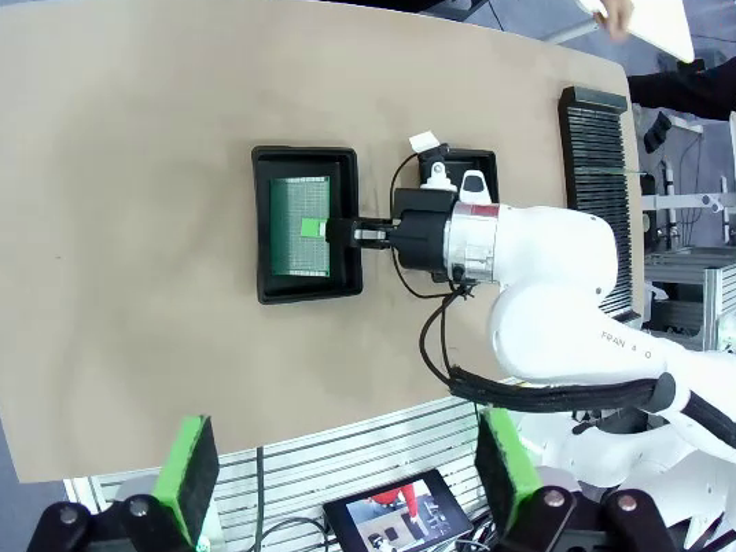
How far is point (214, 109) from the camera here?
56.4 centimetres

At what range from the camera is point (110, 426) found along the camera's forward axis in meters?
0.530

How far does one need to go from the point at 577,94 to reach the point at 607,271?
495 mm

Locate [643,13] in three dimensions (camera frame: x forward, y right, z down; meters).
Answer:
(0.998, 0.712, -0.665)

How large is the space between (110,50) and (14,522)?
1.488 meters

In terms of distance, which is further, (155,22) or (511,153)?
(511,153)

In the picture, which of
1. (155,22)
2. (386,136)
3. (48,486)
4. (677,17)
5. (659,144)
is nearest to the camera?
(155,22)

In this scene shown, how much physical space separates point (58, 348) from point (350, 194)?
1.360 feet

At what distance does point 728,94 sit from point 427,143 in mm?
1768

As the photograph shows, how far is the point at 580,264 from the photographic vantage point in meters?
0.450

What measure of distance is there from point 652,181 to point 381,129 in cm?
228.9

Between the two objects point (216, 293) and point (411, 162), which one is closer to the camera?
point (216, 293)

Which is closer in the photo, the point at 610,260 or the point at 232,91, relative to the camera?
the point at 610,260

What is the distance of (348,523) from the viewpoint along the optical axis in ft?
2.614

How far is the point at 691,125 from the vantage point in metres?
2.651

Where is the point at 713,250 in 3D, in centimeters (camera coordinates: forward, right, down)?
(204.8, 173.1, -12.2)

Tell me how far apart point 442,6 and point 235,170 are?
1.535 metres

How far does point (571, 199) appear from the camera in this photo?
850 millimetres

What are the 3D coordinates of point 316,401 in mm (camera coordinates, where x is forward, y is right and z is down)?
(655, -69, 171)

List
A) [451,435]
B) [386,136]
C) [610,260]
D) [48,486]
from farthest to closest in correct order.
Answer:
[48,486] > [451,435] > [386,136] > [610,260]

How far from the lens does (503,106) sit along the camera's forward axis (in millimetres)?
775

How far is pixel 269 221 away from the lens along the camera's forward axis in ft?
1.955

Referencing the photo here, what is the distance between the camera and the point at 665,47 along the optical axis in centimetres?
104.8
